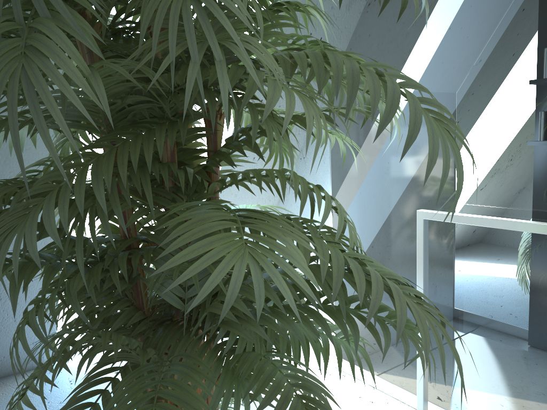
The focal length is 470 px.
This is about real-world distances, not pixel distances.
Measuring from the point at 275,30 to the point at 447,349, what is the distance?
4.57ft

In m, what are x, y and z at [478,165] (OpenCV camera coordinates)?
(0.70, -0.14, 1.63)

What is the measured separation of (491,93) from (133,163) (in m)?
1.33

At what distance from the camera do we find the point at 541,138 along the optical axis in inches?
57.1

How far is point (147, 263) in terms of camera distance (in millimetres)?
740

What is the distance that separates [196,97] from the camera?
2.47ft

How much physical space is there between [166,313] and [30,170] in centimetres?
36

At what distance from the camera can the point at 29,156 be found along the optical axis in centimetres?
165

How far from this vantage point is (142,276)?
854 mm

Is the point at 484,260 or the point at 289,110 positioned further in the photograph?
the point at 484,260

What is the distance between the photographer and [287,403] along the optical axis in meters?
0.61

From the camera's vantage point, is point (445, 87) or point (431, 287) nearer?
point (445, 87)

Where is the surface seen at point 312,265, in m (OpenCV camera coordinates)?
(0.06, 0.09, 0.70)

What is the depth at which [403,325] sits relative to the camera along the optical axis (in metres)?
0.57

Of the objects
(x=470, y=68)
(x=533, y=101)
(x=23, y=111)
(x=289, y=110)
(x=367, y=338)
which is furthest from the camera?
(x=367, y=338)

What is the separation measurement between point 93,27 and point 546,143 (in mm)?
1311

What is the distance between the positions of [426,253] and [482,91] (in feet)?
1.94

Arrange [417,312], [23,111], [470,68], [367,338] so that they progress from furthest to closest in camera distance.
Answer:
[367,338] → [470,68] → [23,111] → [417,312]

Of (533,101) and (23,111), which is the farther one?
(533,101)

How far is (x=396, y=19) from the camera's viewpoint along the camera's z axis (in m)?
1.83

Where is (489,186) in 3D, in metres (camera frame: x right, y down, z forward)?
(0.73, -0.06, 1.61)

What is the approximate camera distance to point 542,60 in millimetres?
1424

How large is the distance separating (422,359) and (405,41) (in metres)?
1.43
